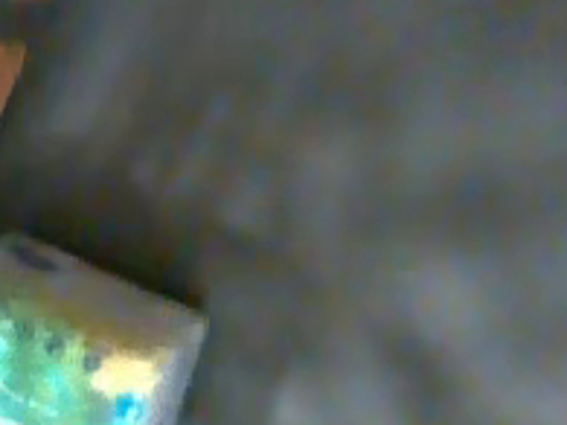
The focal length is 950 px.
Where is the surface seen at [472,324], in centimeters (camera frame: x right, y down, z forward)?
(3.4, 2.1, 18.9)

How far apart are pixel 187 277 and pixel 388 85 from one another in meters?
0.059

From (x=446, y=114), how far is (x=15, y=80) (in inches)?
3.36

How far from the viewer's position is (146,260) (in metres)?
0.210

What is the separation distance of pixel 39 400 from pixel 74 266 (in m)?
0.031

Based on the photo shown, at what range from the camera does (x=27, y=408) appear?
185mm

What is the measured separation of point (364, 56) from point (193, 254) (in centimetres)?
5.5

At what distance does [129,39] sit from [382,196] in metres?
0.061

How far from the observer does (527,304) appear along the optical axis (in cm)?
18.5

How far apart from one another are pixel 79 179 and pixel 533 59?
0.315 ft

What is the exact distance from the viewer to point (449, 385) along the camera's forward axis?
0.193 metres

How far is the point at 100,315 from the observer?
0.187 m

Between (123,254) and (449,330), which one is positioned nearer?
(449,330)

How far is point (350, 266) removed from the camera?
0.195 m

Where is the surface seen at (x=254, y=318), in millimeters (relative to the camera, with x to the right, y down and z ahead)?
(-7, 23, 205)

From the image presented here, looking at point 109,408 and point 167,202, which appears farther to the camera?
point 167,202

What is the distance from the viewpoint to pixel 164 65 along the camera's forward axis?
7.79 inches

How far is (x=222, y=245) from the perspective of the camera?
204mm

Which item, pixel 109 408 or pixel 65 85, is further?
pixel 65 85

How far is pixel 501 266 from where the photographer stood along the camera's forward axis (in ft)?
0.608

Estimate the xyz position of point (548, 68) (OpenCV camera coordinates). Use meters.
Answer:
(0.044, -0.025, 0.176)
